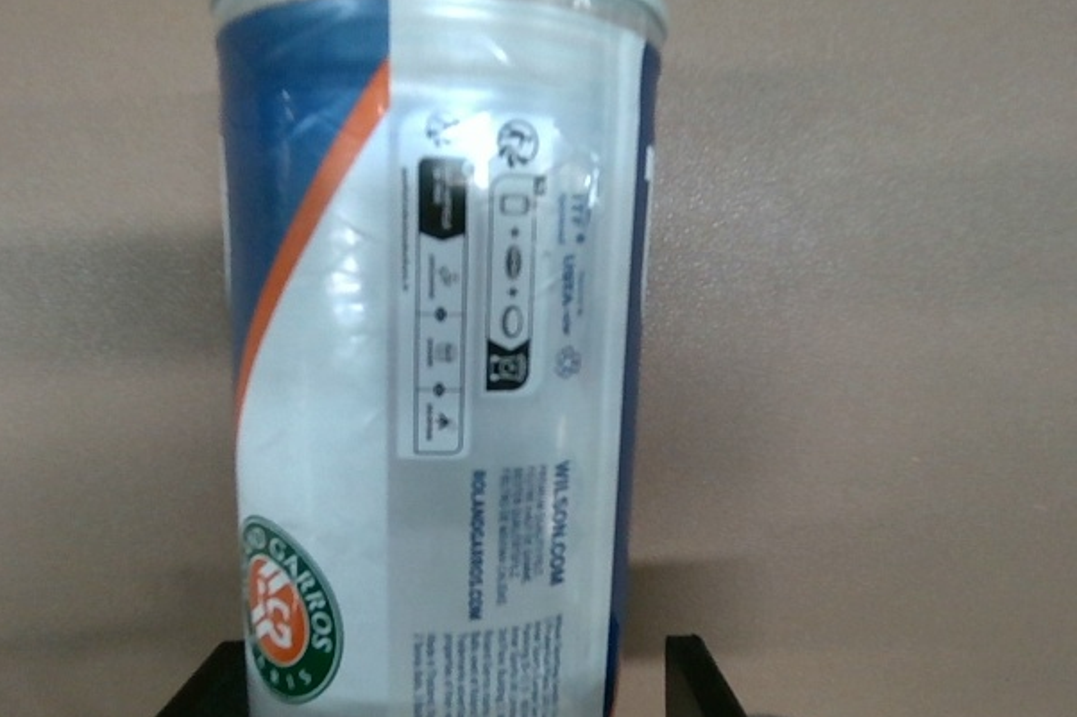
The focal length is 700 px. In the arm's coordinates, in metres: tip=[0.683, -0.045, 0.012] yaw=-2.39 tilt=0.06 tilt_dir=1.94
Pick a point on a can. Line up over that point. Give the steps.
Can: at (439, 127)
Going straight down, the gripper lands at: (467, 617)
Error right in the picture ≈ 0.004 m
Error up in the picture ≈ 0.107 m
Picture right, in the arm's axes = (cos(yaw), sin(yaw)) = (cos(-2.39), sin(-2.39)) = (-0.731, -0.683)
Picture up, in the arm's axes = (-sin(yaw), cos(yaw)) = (0.683, -0.731)
Move = error right · picture right + error up · picture up = 0.004 · (-0.731, -0.683) + 0.107 · (0.683, -0.731) = (0.070, -0.081) m
Goal = tip + move = (0.683, -0.045) + (0.070, -0.081) = (0.753, -0.126) m
Distance to move = √(0.070² + (-0.081)²) = 0.107 m
Lined up to begin with (within 0.02 m)? 0.107 ≥ 0.02, so no
